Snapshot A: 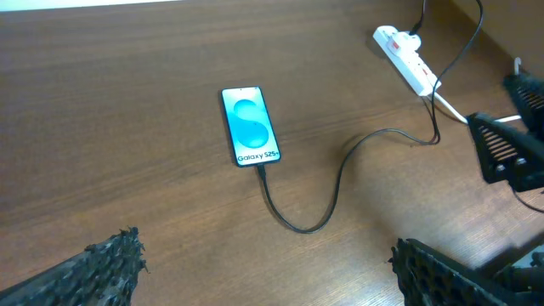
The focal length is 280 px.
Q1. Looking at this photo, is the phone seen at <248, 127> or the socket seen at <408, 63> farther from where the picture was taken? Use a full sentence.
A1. Of the phone seen at <248, 127> and the socket seen at <408, 63>, the one sitting further away is the socket.

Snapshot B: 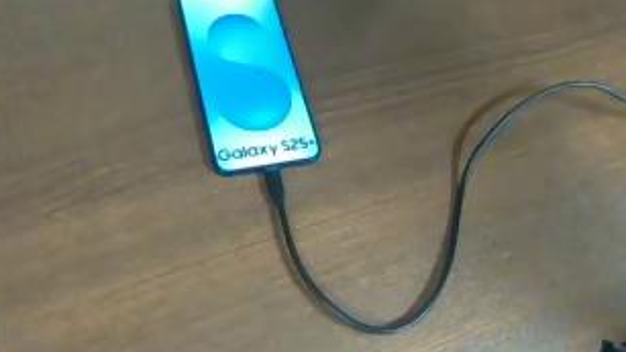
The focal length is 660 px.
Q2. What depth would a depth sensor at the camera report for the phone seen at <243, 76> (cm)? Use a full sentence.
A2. The depth of the phone seen at <243, 76> is 47.9 cm.

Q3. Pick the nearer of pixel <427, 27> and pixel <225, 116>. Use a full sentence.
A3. Comparing pixel <427, 27> and pixel <225, 116>, the smaller distance from the camera belongs to pixel <225, 116>.

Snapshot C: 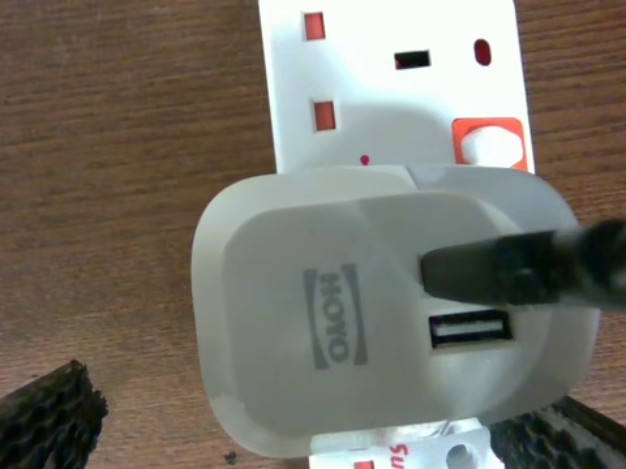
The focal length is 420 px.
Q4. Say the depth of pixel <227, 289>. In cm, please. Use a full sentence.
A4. From where the picture was taken, pixel <227, 289> is about 7.2 cm away.

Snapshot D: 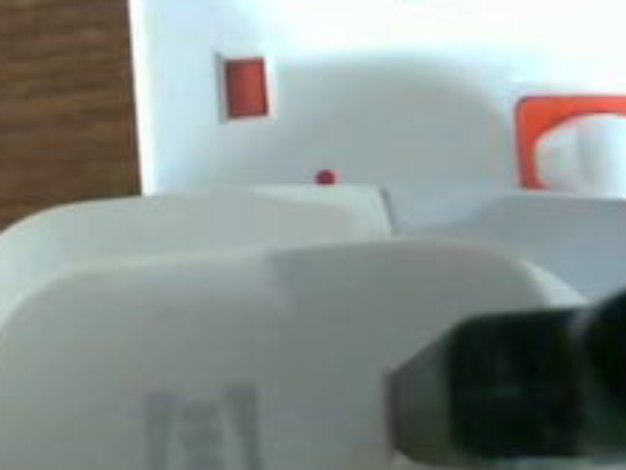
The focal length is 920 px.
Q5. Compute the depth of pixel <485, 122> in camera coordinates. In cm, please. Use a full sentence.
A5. In camera coordinates, pixel <485, 122> has a depth of 11.7 cm.

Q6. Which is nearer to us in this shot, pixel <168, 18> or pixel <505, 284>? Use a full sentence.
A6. The nearer to the camera, of pixel <168, 18> and pixel <505, 284>, is pixel <505, 284>.

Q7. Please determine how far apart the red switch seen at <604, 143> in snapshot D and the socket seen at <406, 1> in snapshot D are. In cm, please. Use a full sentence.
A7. The distance of the red switch seen at <604, 143> in snapshot D from the socket seen at <406, 1> in snapshot D is about 3.0 cm.

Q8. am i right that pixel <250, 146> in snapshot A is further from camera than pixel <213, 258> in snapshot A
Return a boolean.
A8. True

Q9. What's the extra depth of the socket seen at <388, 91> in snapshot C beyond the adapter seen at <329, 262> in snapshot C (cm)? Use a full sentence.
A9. Subtracting the depth of the adapter seen at <329, 262> in snapshot C from that of the socket seen at <388, 91> in snapshot C gives 3.7 cm.

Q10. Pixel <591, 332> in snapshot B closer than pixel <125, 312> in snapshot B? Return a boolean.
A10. False

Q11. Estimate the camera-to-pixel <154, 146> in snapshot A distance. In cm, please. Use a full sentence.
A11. The distance from the camera to pixel <154, 146> in snapshot A is 43.5 cm.

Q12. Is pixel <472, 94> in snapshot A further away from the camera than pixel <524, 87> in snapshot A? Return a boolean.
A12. True

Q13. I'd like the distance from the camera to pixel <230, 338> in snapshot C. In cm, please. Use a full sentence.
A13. Looking through the camera, pixel <230, 338> in snapshot C is about 7.2 cm away.

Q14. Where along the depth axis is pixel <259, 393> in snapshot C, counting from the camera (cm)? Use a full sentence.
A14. In camera coordinates, pixel <259, 393> in snapshot C has a depth of 7.1 cm.

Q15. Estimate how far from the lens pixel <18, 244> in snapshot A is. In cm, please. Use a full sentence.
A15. In camera coordinates, pixel <18, 244> in snapshot A has a depth of 33.6 cm.

